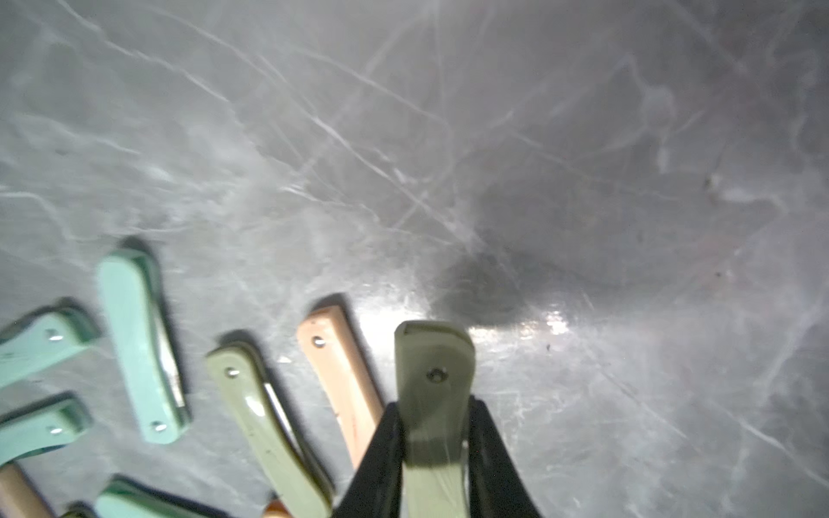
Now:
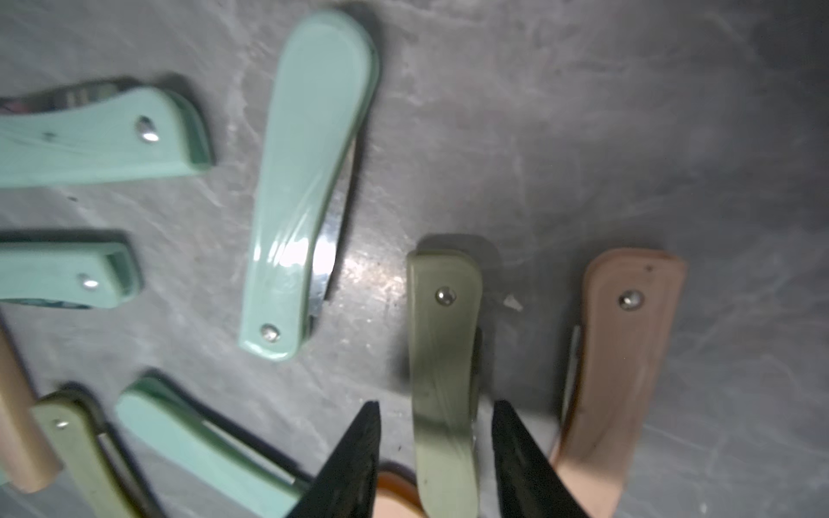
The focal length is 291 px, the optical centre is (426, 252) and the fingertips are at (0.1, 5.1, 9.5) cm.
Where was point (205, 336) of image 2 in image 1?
[137, 441]
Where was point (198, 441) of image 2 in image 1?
[153, 516]
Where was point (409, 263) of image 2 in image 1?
[208, 359]
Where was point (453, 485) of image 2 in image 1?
[297, 490]
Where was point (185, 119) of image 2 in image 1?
[71, 321]
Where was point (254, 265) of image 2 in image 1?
[132, 389]
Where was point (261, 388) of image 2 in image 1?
[181, 464]
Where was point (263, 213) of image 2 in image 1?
[124, 358]
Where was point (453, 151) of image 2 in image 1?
[209, 289]
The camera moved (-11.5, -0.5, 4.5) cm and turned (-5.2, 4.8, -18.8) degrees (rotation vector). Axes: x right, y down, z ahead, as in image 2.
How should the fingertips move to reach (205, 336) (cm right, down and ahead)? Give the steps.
Match in image 1: (137, 441)
Lens distortion: small
Corrected for the turn = (137, 441) rotated by (5.2, -4.8, 18.8) degrees = (52, 312)
Shift in x = 52 - 205 = -153 px
Pixels from centre = 52 - 426 = -374 px
Depth = (focal length × move right - pixels from centre × move ahead) / shift = (291 × (-11.5) - (-374) × 4.5) / (-153) = (-3346.5 - (-1683)) / (-153) = -1663.5 / (-153) = 10.9 cm
Right of the camera ≈ -8.4 cm
Down from the camera ≈ 3.0 cm
From the fingertips = (right, down, depth) - fingertips = (-8.4, 3.0, 10.9) - (0.1, 5.1, 9.5) = (-8.5, -2.1, 1.4) cm
Between the fingers? no
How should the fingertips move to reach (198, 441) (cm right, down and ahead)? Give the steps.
Match in image 1: (153, 516)
Lens distortion: small
Corrected for the turn = (153, 516) rotated by (5.2, -4.8, 18.8) degrees = (52, 388)
Shift in x = 52 - 198 = -146 px
Pixels from centre = 52 - 426 = -374 px
Depth = (focal length × move right - pixels from centre × move ahead) / shift = (291 × (-11.5) - (-374) × 4.5) / (-146) = (-3346.5 - (-1683)) / (-146) = -1663.5 / (-146) = 11.4 cm
Right of the camera ≈ -9.0 cm
Down from the camera ≈ 6.9 cm
From the fingertips = (right, down, depth) - fingertips = (-9.0, 6.9, 11.4) - (0.1, 5.1, 9.5) = (-9.1, 1.8, 1.9) cm
Between the fingers? no
